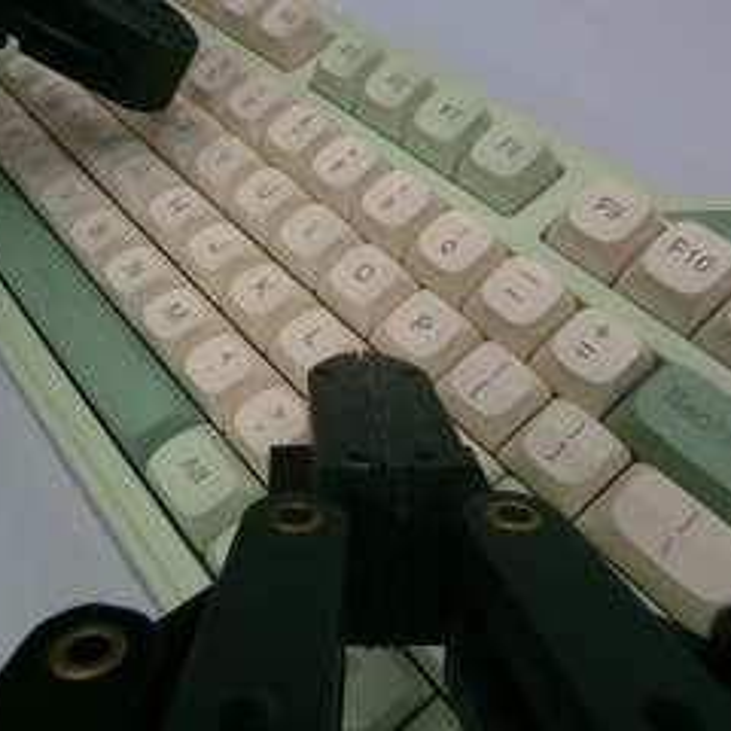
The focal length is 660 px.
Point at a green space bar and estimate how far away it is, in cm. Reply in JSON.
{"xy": [135, 397], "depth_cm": 14.6}
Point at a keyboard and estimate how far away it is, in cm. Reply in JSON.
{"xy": [686, 373], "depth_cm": 12.1}
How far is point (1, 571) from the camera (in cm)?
15.8
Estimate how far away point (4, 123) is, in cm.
20.5
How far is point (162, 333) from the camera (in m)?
0.152
